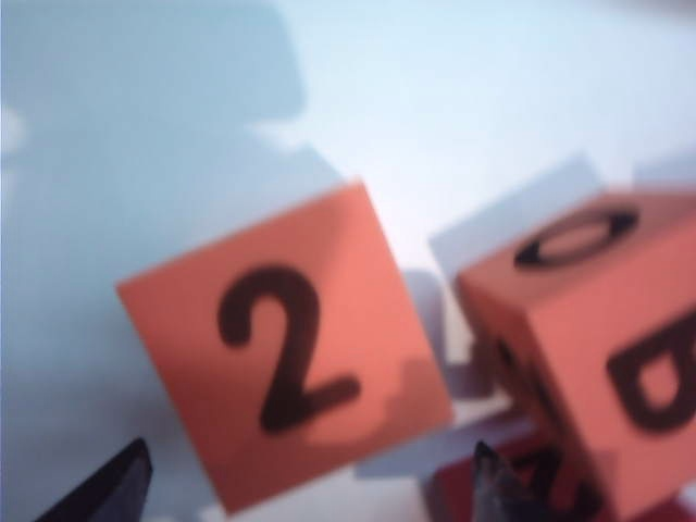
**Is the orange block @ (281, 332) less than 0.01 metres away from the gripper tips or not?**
no

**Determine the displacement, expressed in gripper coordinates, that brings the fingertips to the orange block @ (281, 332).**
left: 0.006 metres, up: 0.021 metres, forward: 0.012 metres

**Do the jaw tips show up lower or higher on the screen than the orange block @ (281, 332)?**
lower

